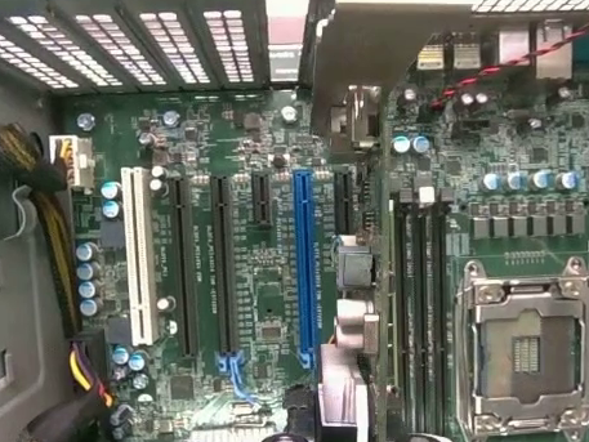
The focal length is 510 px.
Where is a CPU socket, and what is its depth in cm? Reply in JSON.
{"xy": [523, 329], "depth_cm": 26.4}
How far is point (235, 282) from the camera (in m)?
0.255
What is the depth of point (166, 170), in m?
0.250
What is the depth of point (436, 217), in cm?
25.3
